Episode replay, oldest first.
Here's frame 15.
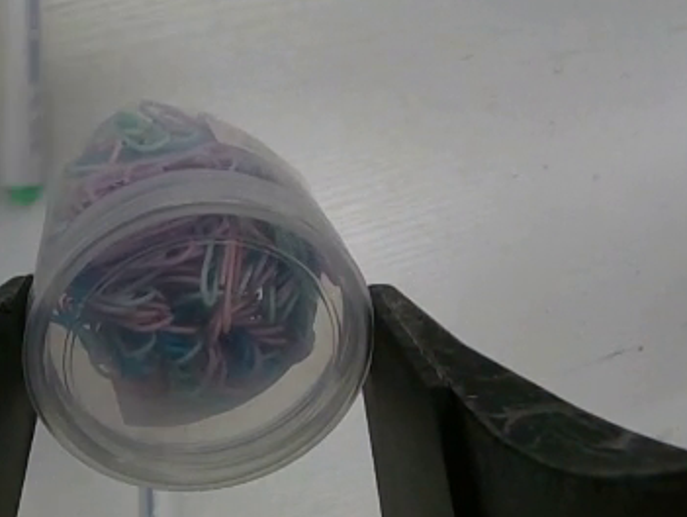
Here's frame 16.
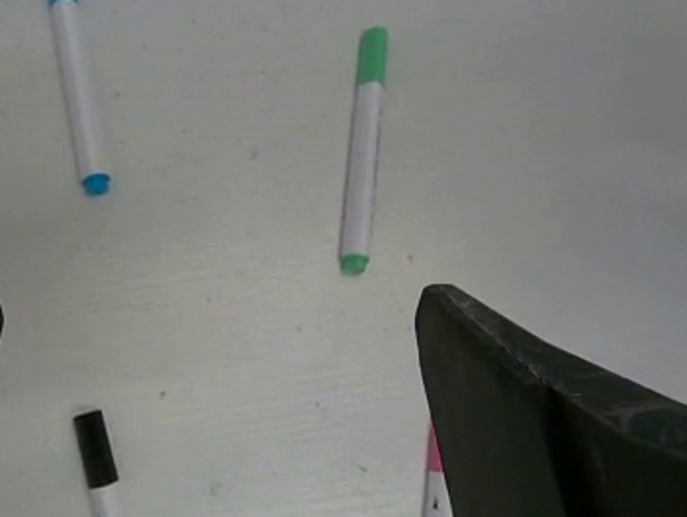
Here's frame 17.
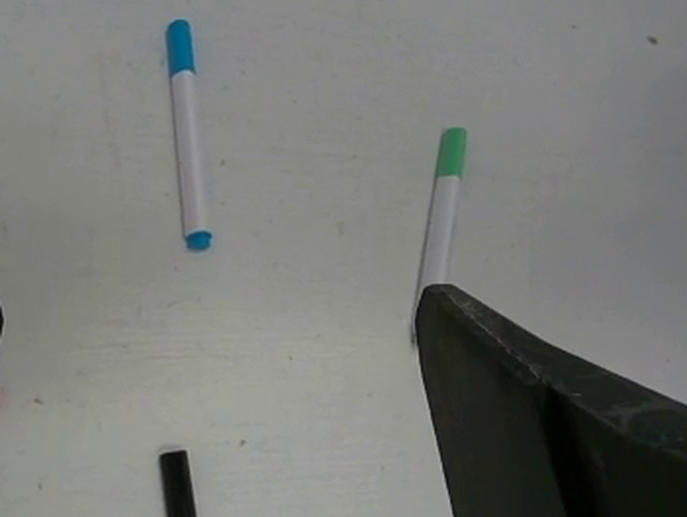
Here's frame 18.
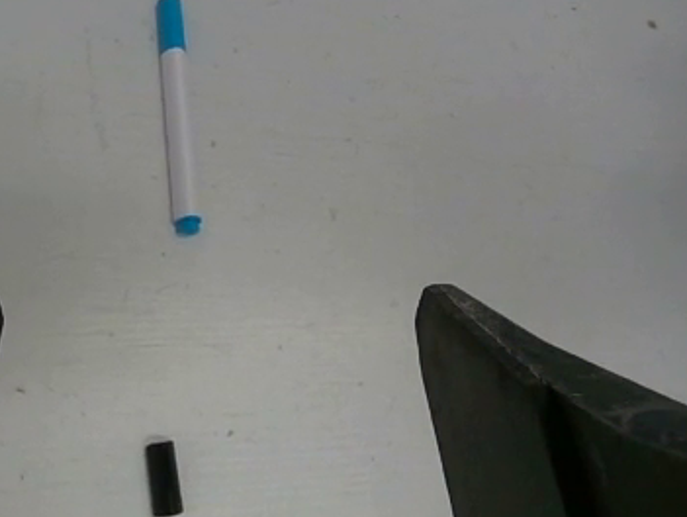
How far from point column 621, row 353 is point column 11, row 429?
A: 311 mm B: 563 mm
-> A
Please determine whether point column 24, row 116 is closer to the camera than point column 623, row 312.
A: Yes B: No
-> A
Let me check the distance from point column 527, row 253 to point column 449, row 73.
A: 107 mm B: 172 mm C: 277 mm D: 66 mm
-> A
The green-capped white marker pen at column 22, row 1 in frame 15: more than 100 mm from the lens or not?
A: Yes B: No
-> A
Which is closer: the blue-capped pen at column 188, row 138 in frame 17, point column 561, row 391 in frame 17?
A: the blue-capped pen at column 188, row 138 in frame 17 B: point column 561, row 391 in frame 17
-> B
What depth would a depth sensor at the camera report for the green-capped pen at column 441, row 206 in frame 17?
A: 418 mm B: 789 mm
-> A
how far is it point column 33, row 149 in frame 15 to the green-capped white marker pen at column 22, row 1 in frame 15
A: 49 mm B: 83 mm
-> A
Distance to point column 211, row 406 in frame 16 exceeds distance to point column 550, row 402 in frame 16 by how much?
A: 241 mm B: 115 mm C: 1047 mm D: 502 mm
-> A
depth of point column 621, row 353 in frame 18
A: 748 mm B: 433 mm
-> B
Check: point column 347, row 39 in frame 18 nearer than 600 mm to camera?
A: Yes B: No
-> A
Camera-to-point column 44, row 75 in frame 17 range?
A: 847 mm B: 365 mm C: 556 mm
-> B
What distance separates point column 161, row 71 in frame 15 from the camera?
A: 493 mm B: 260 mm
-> B
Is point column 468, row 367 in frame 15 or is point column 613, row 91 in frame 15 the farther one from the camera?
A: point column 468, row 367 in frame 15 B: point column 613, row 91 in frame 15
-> B
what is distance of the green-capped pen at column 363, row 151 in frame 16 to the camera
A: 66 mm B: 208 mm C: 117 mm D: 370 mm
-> D
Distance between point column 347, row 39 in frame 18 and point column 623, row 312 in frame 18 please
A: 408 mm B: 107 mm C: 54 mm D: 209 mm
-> D
